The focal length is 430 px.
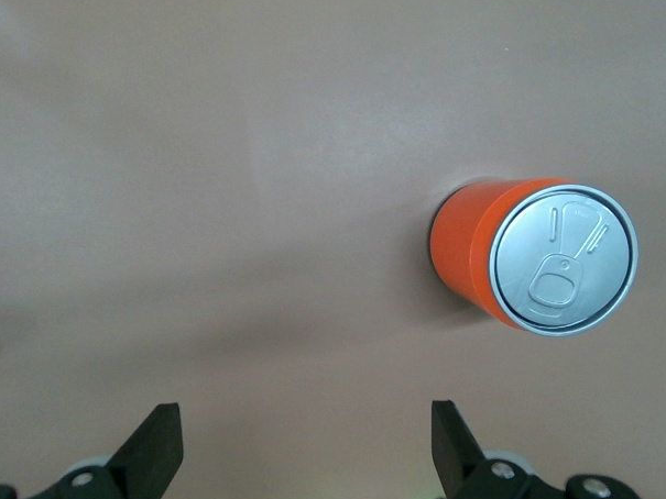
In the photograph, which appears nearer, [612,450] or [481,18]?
[481,18]

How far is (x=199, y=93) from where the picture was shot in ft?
1.98

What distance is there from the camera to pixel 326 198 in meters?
0.63

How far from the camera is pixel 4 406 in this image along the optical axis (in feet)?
2.16

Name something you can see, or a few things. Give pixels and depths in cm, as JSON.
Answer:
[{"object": "can", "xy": [530, 258], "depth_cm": 44.8}]

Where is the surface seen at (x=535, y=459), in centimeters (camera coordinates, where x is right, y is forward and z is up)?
(34.4, 71.3, -35.9)

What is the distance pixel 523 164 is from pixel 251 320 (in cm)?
47.6

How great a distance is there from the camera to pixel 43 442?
67.0 cm

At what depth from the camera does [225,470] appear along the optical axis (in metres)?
0.69

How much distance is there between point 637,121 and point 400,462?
654 mm

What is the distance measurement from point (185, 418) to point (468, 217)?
20.84 inches

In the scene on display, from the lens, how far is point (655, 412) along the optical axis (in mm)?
709

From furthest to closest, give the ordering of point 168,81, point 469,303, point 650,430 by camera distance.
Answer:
point 650,430
point 469,303
point 168,81

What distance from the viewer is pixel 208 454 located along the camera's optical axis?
26.98 inches

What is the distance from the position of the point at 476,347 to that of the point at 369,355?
0.17 meters

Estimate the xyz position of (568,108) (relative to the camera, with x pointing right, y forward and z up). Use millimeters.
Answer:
(351, 629, 211)

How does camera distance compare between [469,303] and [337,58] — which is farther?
[469,303]

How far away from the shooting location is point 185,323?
653mm
